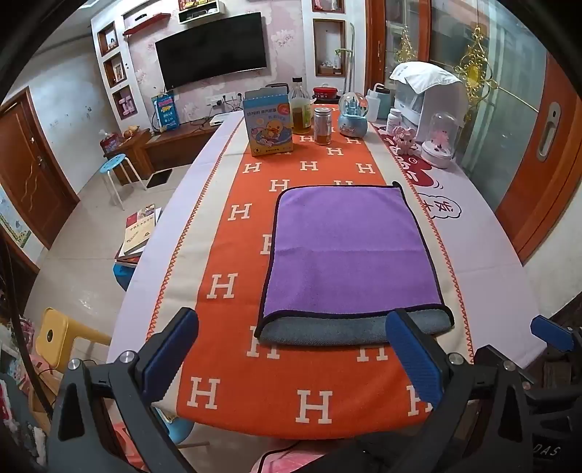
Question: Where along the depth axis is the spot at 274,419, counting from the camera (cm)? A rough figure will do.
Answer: 22 centimeters.

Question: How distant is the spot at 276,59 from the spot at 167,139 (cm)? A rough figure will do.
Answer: 137 centimeters.

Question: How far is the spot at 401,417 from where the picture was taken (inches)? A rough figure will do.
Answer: 8 inches.

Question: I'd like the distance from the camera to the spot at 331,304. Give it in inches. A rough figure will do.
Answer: 13 inches.

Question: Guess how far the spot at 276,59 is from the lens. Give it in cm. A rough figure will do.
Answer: 162 centimeters.

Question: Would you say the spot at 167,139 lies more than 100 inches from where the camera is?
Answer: No.

